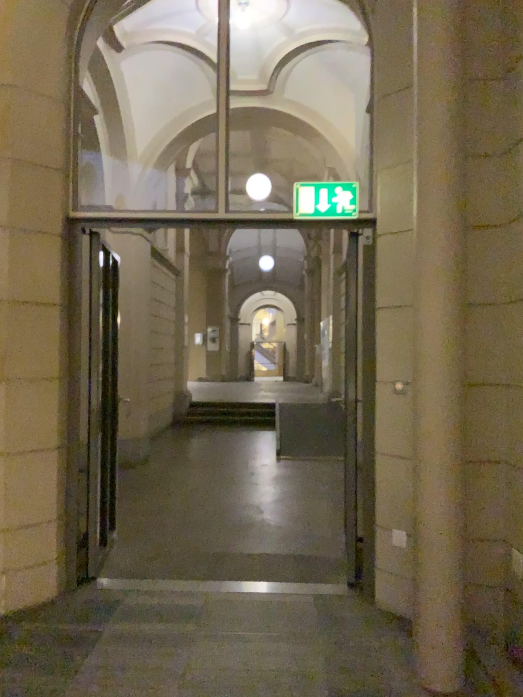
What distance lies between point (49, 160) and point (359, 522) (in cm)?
273

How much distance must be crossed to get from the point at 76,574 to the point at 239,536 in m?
1.22

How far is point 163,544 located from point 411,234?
262cm

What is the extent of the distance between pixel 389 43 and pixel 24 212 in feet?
7.30

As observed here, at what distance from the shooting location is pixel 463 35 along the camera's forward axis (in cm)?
245

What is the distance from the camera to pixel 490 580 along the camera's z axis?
2.94m

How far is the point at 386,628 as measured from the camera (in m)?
2.85

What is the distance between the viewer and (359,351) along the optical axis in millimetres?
3447

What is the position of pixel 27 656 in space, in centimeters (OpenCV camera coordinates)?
(-101, 137, 253)

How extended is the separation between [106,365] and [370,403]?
5.75 ft

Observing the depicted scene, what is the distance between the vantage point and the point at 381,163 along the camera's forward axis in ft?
11.0

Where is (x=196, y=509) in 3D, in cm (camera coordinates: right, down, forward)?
(-53, 139, 482)

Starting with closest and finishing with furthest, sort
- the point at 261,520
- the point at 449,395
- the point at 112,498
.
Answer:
the point at 449,395 → the point at 112,498 → the point at 261,520

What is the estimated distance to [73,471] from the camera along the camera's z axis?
3.38 m

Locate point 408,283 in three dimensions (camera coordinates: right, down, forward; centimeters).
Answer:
(76, -30, 298)

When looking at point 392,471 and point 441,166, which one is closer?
point 441,166

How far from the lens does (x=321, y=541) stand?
161 inches

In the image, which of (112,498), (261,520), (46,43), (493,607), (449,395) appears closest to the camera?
(449,395)

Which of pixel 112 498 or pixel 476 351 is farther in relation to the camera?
pixel 112 498

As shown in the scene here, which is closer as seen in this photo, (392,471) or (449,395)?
(449,395)

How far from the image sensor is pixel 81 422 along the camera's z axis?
3506 mm

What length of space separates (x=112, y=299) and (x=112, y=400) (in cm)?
68

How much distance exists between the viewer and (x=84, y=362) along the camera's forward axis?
355cm
